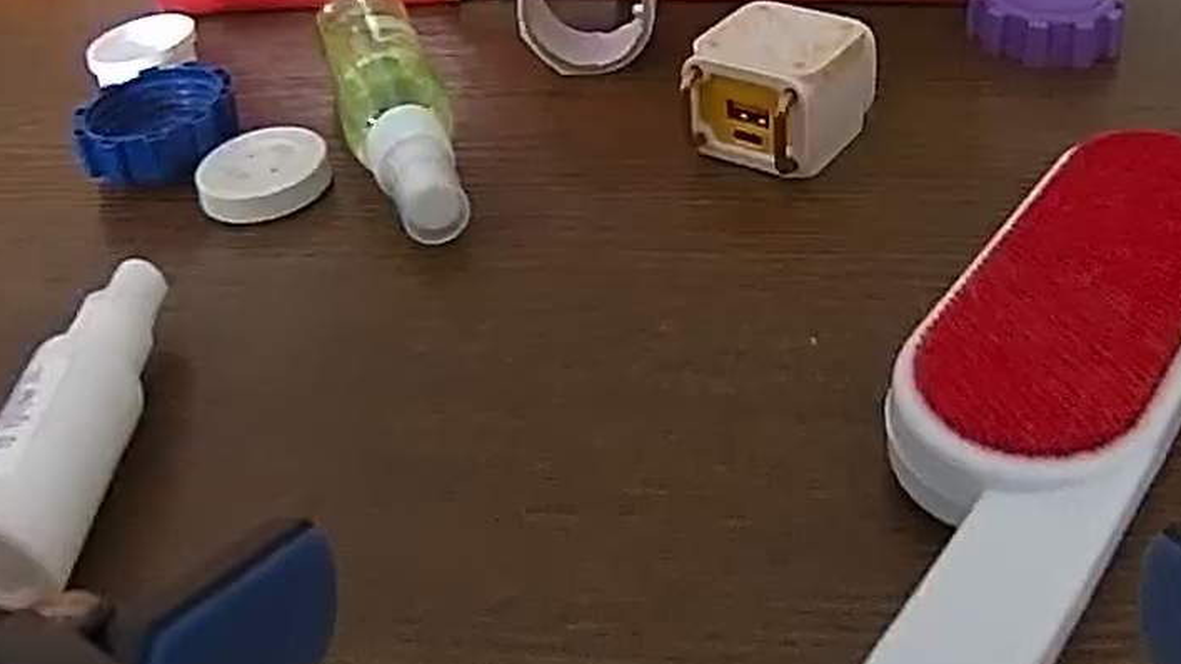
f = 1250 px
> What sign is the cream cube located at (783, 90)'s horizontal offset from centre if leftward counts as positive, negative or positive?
negative
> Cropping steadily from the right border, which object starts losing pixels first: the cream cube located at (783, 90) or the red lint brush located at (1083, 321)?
the red lint brush
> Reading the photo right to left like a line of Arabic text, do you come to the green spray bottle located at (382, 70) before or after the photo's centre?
after
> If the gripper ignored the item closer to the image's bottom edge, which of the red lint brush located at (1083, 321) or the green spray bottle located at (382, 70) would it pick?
the green spray bottle
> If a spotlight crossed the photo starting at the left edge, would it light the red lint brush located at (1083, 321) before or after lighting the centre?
after
